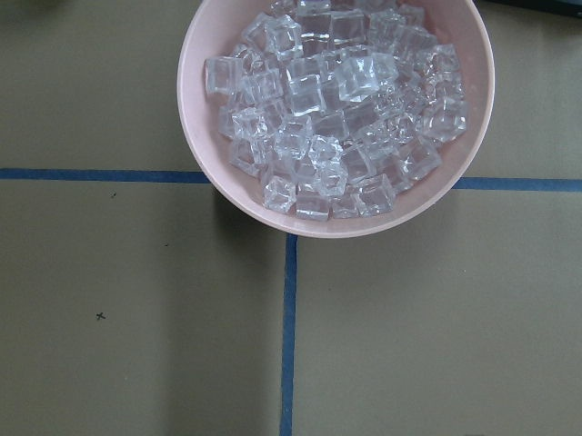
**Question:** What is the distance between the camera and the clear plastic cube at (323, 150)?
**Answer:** 30.2 centimeters

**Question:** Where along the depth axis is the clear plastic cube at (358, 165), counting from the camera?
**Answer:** 30.4 centimeters

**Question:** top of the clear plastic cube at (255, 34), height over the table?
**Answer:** 5.9 centimeters

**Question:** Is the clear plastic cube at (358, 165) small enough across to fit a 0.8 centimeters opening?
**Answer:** No

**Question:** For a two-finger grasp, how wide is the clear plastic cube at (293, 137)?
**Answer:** 2.6 centimeters

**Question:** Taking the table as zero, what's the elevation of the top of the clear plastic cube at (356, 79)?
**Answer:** 7.1 centimeters

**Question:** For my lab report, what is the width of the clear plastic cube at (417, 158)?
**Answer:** 2.6 centimeters

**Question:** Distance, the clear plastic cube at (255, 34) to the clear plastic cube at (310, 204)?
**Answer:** 13.6 centimeters

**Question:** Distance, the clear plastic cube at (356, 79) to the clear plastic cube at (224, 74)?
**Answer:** 9.7 centimeters

